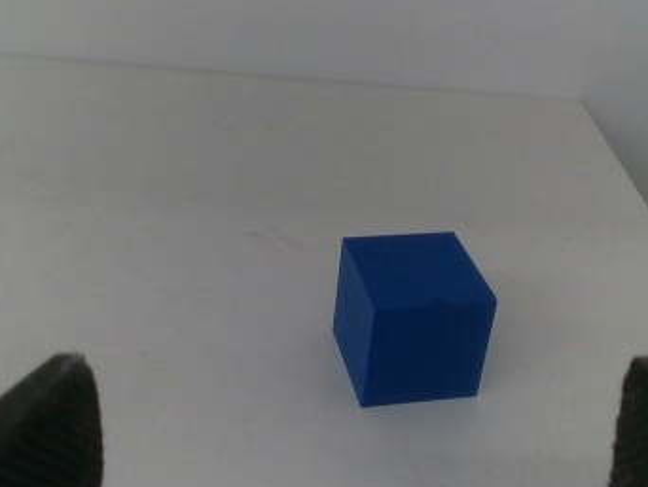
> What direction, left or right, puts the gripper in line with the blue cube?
Confirmed: right.
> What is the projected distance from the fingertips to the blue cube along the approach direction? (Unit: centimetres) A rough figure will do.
About 20 cm.
